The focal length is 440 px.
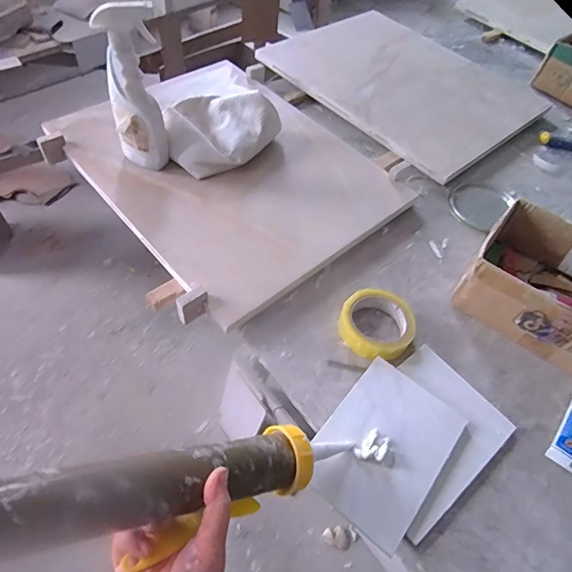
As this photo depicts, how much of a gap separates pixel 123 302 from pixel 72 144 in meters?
0.921

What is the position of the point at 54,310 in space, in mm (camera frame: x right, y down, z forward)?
(-830, 88, 1562)

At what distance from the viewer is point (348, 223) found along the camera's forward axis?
697 mm

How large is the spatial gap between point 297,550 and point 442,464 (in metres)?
0.859

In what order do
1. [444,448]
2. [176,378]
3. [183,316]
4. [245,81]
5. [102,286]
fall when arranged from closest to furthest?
[444,448]
[183,316]
[245,81]
[176,378]
[102,286]

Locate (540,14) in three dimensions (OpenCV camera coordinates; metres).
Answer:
(0.776, -0.828, 1.313)

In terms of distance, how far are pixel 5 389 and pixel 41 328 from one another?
8.90 inches

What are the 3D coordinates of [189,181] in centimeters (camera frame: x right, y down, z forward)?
(-16.7, -18.1, 74.9)

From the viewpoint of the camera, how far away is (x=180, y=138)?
72.9 cm

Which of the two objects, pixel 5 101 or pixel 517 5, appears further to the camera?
pixel 5 101

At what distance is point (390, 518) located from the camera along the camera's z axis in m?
0.477

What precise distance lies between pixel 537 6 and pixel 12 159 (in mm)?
1785

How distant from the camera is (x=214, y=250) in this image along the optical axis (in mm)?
652

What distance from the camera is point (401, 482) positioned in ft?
1.650

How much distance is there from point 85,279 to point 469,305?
1.438 m

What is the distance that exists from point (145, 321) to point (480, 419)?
1.254m

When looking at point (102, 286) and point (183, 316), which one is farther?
point (102, 286)

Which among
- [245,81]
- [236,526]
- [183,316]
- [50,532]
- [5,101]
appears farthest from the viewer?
[5,101]

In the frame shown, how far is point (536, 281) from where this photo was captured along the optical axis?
2.244 ft

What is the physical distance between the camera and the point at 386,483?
0.502 m

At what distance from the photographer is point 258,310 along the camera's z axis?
2.037ft

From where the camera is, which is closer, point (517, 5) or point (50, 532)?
point (50, 532)

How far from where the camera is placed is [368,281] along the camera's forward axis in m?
0.689
